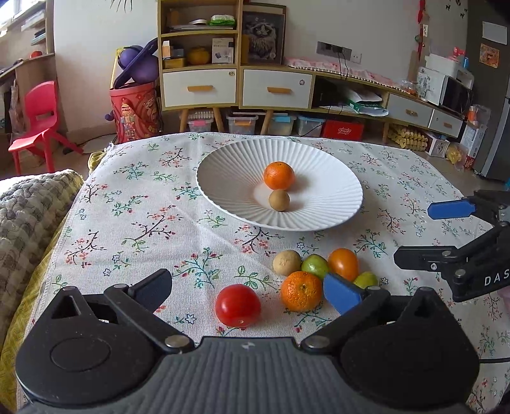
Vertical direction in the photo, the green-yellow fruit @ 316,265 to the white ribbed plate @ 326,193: up.
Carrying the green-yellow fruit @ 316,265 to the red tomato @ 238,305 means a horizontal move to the left in the frame.
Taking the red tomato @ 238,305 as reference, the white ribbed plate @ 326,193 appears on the right side in the photo.
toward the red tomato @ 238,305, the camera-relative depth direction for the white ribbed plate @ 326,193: closer
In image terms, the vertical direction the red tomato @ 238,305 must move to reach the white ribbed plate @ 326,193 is up.
